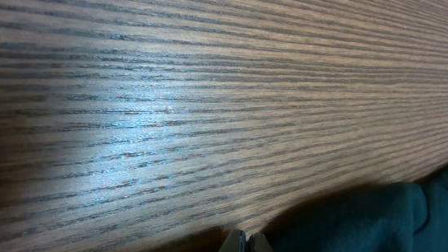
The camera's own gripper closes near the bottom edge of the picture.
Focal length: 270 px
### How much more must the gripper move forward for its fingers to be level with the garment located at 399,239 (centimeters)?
About 4.0 cm, forward only.

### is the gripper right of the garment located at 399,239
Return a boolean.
False

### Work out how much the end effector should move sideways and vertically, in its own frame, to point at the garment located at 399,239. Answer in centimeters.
You'd move 8.5 cm right and 3.7 cm down.

